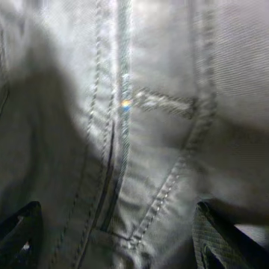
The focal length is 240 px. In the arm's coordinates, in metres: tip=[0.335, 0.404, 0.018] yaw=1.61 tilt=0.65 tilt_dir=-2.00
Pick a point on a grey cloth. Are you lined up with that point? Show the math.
Grey cloth: pixel (181, 112)
Spot straight below the gripper: (148, 200)
Error right in the image ≈ 0.013 m
Error up in the image ≈ 0.043 m
Image right, in the arm's axes = (cos(yaw), sin(yaw)) = (cos(1.61), sin(1.61)) = (-0.039, 0.999)
Image up, in the arm's axes = (-sin(yaw), cos(yaw)) = (-0.999, -0.039)
Move = error right * image right + error up * image up = 0.013 * (-0.039, 0.999) + 0.043 * (-0.999, -0.039) = (-0.043, 0.011) m
Target = tip + move = (0.335, 0.404) + (-0.043, 0.011) = (0.292, 0.415) m
Distance to move = sqrt((-0.043)^2 + 0.011^2) = 0.044 m
Lined up (within 0.02 m)? 0.044 >= 0.02, so no
